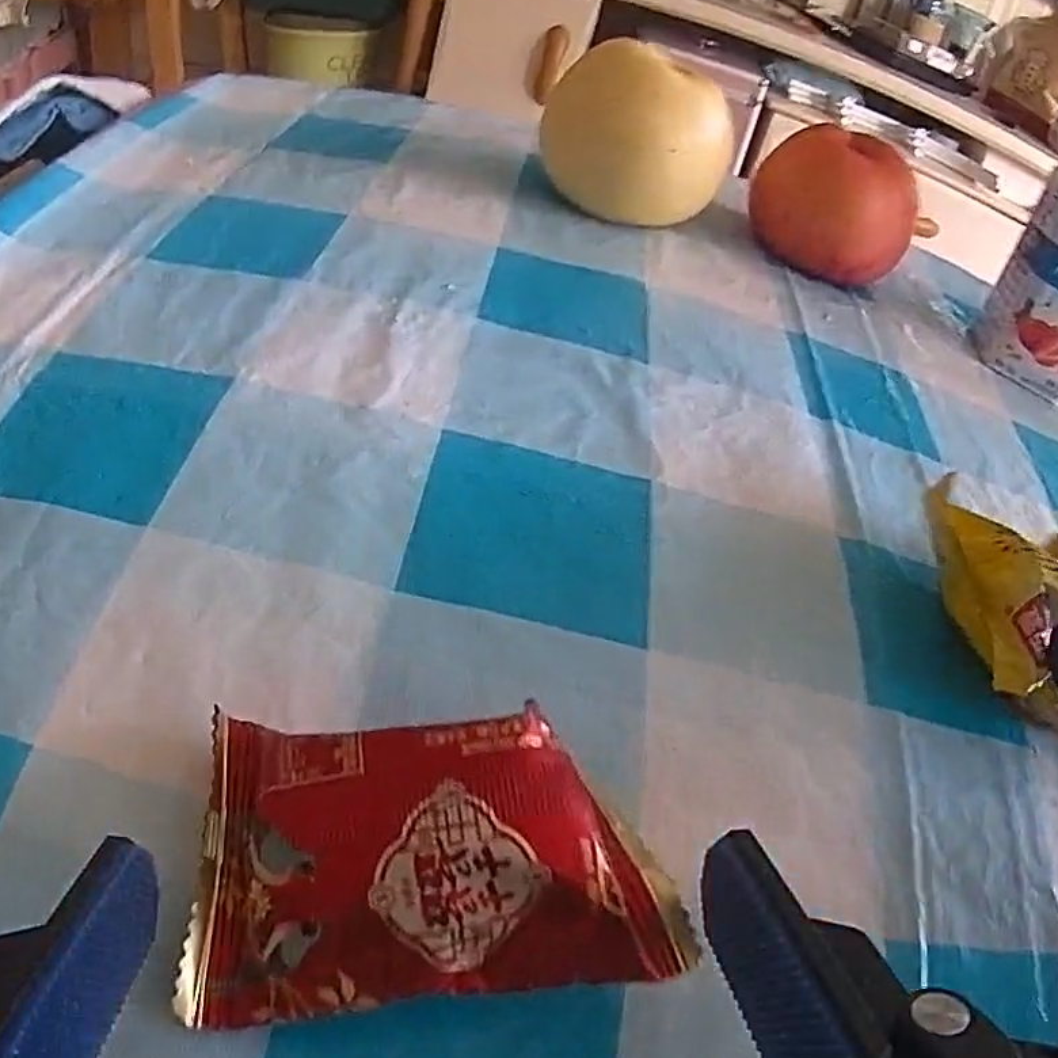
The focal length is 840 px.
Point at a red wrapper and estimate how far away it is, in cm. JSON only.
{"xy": [442, 859], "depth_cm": 11.5}
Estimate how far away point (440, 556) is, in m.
0.182
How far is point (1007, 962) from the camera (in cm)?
13.8
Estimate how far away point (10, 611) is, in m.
0.156
